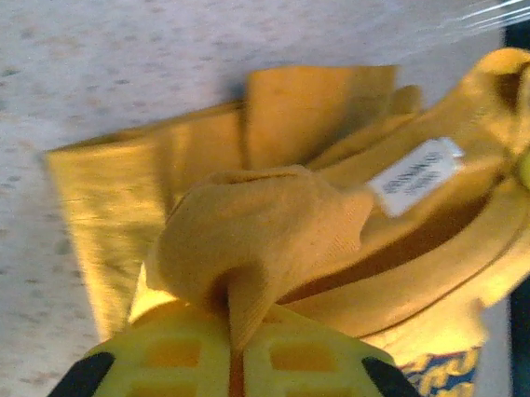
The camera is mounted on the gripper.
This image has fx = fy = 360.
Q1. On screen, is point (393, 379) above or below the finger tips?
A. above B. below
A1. B

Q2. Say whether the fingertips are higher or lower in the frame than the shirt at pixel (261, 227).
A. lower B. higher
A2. A

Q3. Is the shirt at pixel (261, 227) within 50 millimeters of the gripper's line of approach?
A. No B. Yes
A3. B

